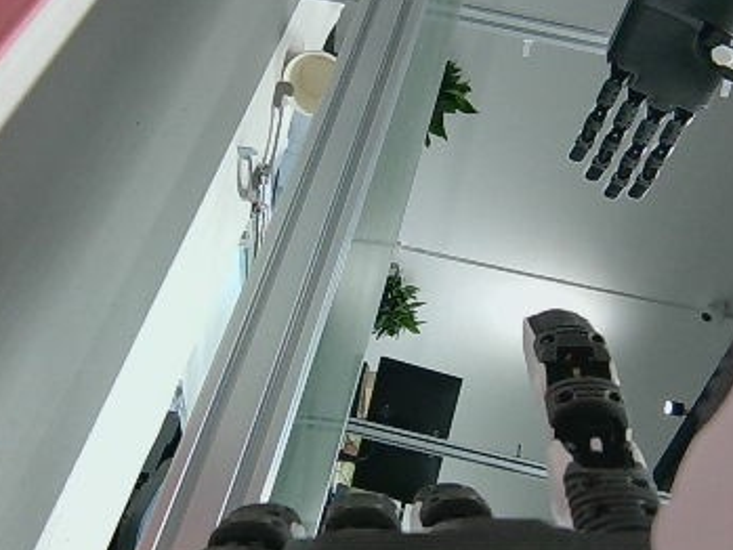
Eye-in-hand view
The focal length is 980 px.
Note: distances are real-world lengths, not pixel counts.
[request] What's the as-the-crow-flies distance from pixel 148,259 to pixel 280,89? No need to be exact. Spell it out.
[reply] thirty-nine centimetres
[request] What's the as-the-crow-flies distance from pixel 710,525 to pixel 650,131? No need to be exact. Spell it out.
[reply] seventy-six centimetres
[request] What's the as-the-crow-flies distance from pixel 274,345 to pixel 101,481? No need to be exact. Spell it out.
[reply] forty-five centimetres
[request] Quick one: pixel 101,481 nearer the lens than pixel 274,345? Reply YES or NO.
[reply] NO
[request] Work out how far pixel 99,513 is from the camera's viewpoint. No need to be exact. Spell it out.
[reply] eighty-three centimetres
